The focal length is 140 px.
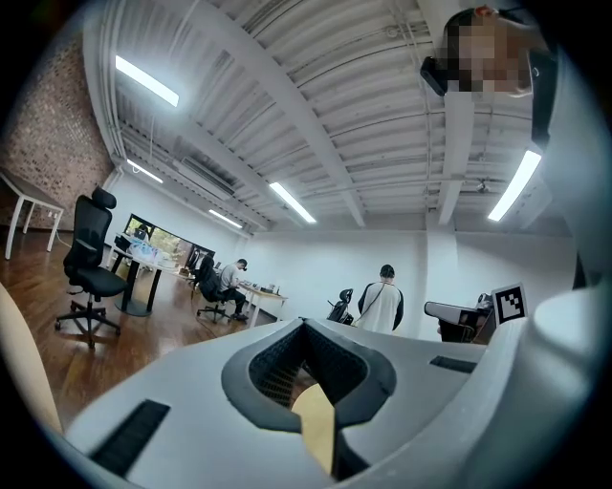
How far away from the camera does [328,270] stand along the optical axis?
3.083m

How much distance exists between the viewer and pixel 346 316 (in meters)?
1.488

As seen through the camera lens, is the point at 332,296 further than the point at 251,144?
Yes

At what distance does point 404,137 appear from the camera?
1.242 m

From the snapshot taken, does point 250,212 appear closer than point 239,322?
No

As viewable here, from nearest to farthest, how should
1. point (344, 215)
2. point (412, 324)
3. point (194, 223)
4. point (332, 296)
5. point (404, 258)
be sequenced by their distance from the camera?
point (412, 324) → point (404, 258) → point (332, 296) → point (344, 215) → point (194, 223)

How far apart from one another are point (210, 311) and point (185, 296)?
803mm

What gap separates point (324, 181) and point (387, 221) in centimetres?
148.2

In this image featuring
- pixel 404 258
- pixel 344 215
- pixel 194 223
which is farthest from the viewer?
pixel 194 223

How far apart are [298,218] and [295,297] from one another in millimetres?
1969

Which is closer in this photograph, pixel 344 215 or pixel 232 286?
pixel 232 286

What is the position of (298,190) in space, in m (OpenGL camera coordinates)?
(-0.114, 1.102, -2.865)

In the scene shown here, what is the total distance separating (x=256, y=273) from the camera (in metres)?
4.319

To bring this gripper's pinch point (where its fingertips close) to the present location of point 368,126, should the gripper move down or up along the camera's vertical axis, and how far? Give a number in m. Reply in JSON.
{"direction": "up", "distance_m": 1.392}

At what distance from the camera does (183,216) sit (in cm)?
379.3

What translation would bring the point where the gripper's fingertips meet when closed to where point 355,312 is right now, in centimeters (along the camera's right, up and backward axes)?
(93.8, -123.3, -235.0)

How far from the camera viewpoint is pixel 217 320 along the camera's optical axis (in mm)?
2098

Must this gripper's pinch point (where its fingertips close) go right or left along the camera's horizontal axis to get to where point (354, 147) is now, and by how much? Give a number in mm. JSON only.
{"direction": "right", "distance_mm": 640}

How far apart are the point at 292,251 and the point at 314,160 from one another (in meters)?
2.402

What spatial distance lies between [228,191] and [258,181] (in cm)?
88.5

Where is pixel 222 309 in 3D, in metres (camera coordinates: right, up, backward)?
(-1.652, -1.335, -2.539)

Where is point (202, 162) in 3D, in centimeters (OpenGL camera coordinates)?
(-226.6, 180.7, -256.8)

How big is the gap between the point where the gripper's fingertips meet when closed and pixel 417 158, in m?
2.253

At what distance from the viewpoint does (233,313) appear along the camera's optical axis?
98.90 inches

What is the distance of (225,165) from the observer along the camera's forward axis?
215.6 cm

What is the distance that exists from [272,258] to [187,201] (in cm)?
315.0

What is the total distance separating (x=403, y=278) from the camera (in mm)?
2223
